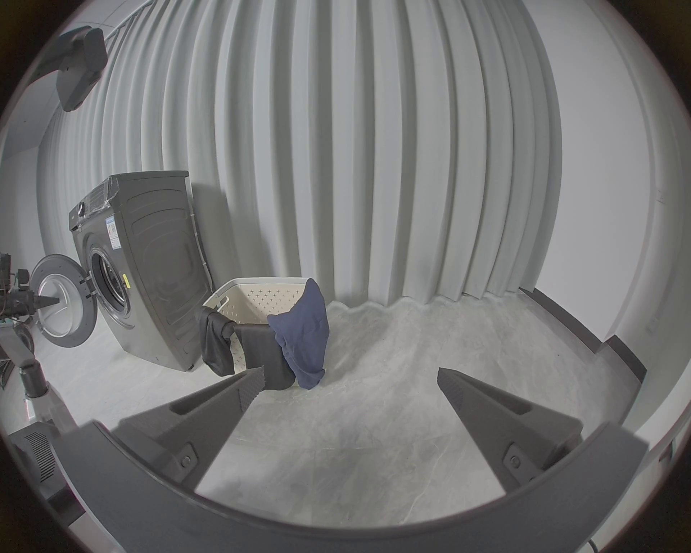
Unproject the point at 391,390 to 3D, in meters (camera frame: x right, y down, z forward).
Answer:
(0.174, 0.432, 0.635)

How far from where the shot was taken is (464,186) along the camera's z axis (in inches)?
33.36

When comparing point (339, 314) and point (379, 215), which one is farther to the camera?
point (339, 314)

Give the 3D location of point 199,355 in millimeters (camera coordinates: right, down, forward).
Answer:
(-716, 384, 730)

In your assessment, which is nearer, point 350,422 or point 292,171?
point 350,422

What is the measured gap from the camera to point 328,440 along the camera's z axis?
47.2 centimetres

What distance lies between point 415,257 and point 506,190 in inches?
26.94

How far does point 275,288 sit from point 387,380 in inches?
22.73

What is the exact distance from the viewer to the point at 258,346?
1.640 feet

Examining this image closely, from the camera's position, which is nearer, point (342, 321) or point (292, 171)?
point (292, 171)

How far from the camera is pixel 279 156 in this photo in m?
0.75

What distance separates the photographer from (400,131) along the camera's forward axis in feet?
2.30

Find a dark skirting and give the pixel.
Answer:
(576, 325)

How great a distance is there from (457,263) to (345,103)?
3.437 ft

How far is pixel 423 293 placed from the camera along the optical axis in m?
1.10

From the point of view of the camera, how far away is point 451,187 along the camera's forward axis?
0.83 meters

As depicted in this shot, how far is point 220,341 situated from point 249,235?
2.044 ft

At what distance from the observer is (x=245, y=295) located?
74.3cm
